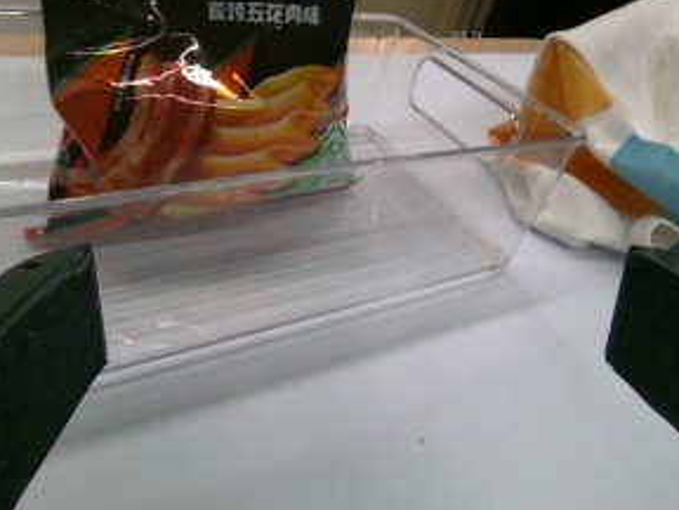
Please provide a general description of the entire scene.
A clear plastic container with a cut-out handle rests on a white surface and holds a dark, glossy package printed with pictures of food. A piece of white, orange and blue fabric lies to the right, and two dark gripper fingers are visible at the left and right edges.

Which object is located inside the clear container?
The black package with food pictured on it is inside the clear container.

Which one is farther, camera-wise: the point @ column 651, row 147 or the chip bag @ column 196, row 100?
That's the point @ column 651, row 147.

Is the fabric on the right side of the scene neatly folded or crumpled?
Crumpled.

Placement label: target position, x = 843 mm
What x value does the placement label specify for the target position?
843 mm

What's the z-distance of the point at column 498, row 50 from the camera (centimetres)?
Approximately 64 centimetres.

